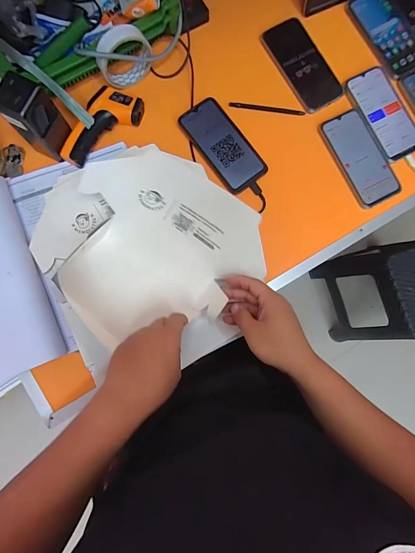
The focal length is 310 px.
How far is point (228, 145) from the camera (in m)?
0.522
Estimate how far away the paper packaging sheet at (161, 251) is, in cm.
43.5
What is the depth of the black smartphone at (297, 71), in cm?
55.4
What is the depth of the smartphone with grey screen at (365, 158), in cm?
53.7
